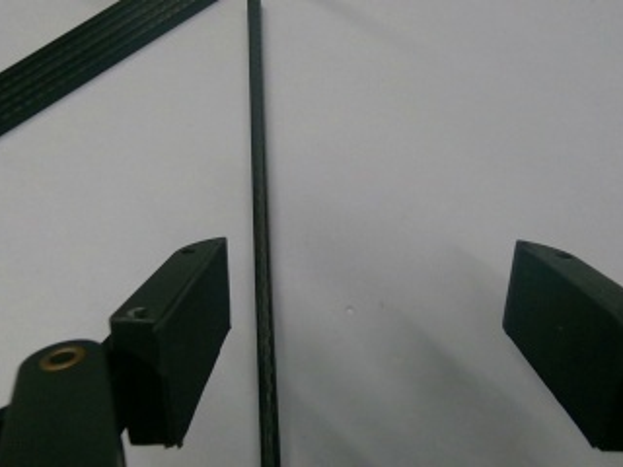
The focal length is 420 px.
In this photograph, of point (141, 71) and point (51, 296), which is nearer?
point (51, 296)

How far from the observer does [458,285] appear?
13.3 cm

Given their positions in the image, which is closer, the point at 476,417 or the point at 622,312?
the point at 622,312

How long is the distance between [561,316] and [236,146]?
0.125 meters

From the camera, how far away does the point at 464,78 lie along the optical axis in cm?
17.7

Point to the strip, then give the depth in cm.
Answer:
[61,74], 18.2 cm

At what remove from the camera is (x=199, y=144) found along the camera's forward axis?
0.541 feet

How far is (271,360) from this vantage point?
0.124 meters

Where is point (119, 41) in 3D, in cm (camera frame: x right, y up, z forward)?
(-8.6, 8.6, 19.2)

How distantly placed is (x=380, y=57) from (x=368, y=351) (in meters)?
0.129

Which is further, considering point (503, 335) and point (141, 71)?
point (141, 71)

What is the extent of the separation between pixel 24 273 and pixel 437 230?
13.8cm

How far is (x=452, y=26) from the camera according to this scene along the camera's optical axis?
19.4 centimetres

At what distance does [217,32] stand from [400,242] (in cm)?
13.5

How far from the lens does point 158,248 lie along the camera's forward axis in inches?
5.66

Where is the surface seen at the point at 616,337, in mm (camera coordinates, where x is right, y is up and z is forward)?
(48, -16, 65)

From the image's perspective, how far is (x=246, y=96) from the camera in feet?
0.580

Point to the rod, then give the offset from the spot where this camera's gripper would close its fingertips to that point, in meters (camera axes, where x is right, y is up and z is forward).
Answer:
(257, 195), offset (-0.032, 0.020, 0.039)

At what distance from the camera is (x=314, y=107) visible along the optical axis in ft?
0.565
